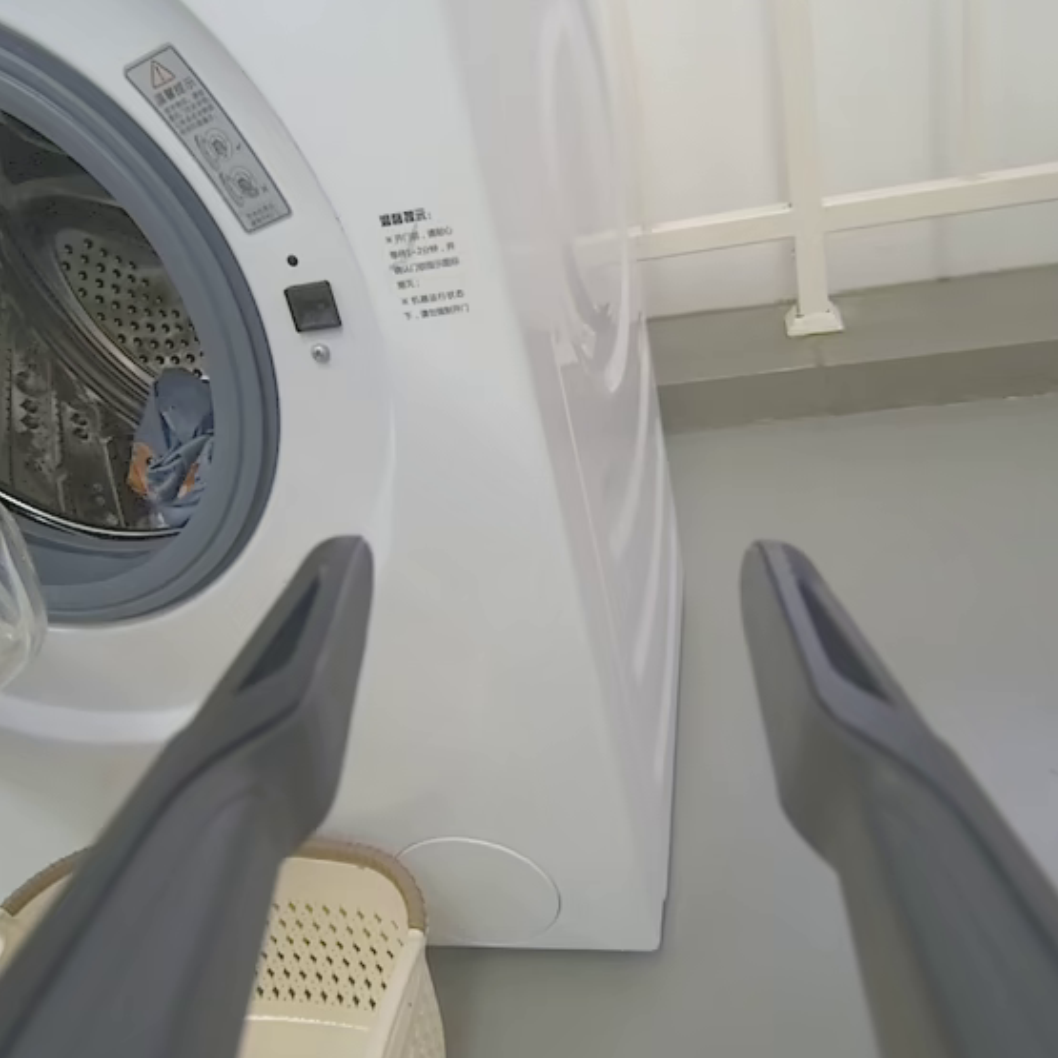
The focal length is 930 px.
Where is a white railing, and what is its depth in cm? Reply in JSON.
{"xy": [805, 218], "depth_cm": 109.8}
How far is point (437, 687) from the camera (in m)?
0.48
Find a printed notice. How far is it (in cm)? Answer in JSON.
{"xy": [161, 75], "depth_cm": 37.5}
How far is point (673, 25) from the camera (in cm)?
106.2
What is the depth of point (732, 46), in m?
1.06
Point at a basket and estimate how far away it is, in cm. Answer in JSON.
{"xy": [340, 1028], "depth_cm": 56.7}
